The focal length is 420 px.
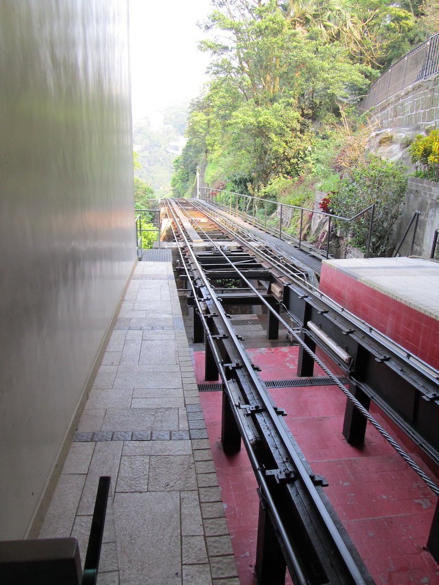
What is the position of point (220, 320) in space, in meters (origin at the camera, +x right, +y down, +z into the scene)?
(0.02, 0.33, 4.94)

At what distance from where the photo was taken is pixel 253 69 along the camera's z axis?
20.0m

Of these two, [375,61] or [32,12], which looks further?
[375,61]

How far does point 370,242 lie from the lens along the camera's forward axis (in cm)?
725

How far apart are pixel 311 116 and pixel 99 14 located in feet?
57.0

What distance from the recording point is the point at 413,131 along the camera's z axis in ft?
38.4

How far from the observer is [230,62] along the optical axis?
20.6 meters

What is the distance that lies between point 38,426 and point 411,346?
10.6 ft

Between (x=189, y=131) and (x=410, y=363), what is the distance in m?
43.4

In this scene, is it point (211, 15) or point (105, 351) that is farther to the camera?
point (211, 15)

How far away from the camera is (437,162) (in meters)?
7.57

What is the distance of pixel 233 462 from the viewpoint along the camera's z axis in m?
3.64

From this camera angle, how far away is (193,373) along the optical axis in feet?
13.4

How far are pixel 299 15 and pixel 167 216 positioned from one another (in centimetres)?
1180

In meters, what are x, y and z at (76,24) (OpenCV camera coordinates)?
(-1.13, -2.11, 3.31)

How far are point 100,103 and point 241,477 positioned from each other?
4.04m

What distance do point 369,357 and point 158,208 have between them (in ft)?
67.0

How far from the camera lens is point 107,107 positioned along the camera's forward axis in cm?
516

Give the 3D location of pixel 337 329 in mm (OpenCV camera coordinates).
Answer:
(1277, 405, 4555)

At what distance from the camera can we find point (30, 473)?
2113 millimetres

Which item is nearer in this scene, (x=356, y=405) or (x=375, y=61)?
(x=356, y=405)

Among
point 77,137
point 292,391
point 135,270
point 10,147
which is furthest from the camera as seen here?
point 135,270

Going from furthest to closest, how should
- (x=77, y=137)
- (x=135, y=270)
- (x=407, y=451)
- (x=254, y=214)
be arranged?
(x=254, y=214), (x=135, y=270), (x=407, y=451), (x=77, y=137)
